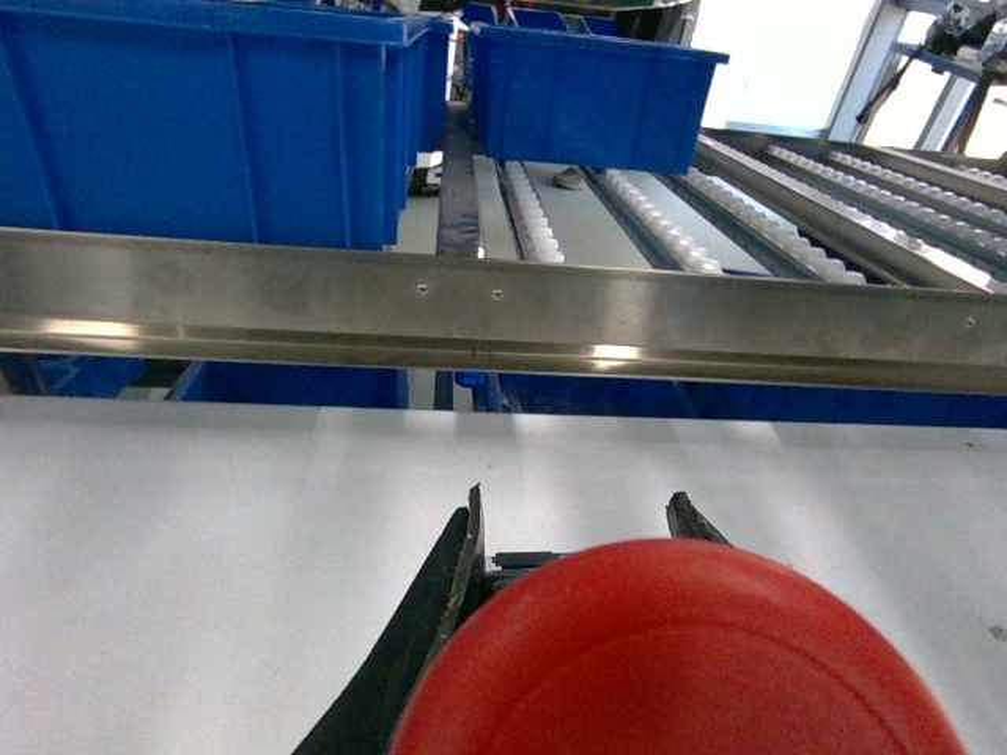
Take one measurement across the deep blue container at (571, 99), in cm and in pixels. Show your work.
Physical span ≈ 32.9 cm
Edge pixels: (474, 88), (700, 115)
Span in pixels = √((700 − 474)² + (115 − 88)²) = 228 px
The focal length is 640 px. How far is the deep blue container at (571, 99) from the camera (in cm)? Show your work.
Depth = focal length × physical span ÷ span in pixels = 640 × 32.9 ÷ 228 = 92.4 cm
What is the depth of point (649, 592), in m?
0.066
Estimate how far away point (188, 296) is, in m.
0.461
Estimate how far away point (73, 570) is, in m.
0.434
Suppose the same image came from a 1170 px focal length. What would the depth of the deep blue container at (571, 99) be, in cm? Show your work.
Depth = focal length × physical span ÷ span in pixels = 1170 × 32.9 ÷ 228 = 168.8 cm
